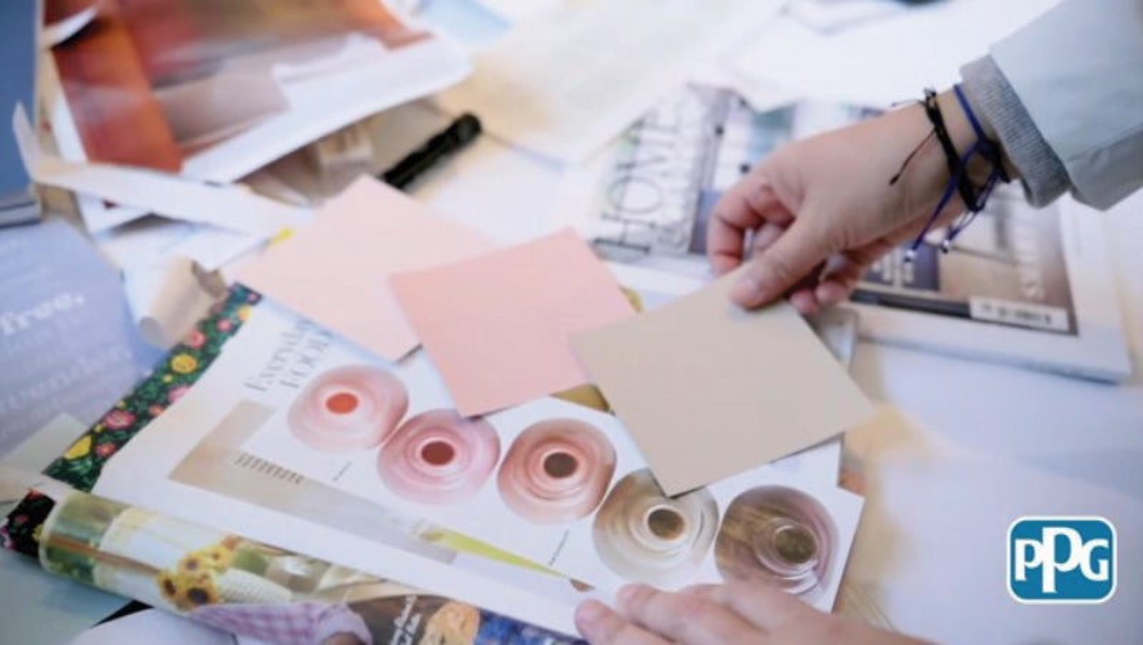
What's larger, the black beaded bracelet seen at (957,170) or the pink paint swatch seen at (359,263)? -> pink paint swatch
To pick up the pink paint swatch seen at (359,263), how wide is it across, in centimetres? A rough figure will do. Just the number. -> 9
